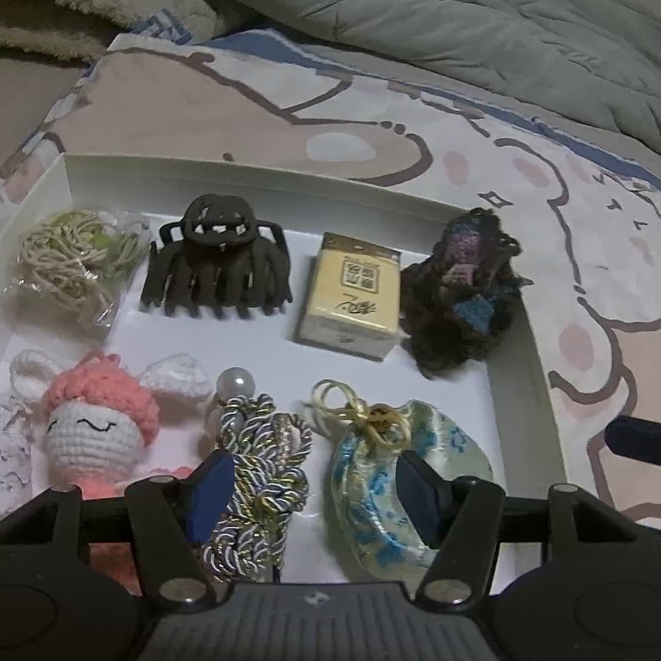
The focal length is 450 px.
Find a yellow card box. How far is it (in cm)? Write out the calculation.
Pixel: (351, 296)
Opposite edges: (308, 286), (399, 308)
Apparent size = √((399 - 308)² + (308 - 286)²) = 94 px
Physical size ≈ 5.5 cm
Distance = focal length · physical size / apparent size = 450 · 5.5 / 94 = 26.3 cm
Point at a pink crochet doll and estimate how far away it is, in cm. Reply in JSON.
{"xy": [101, 427], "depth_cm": 16.4}
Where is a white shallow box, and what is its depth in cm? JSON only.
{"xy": [521, 337], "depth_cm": 25.4}
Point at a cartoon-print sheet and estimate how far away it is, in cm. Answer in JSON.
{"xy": [647, 252], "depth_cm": 41.7}
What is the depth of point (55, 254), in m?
0.21
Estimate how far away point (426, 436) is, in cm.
21.3
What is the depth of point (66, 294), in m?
0.21
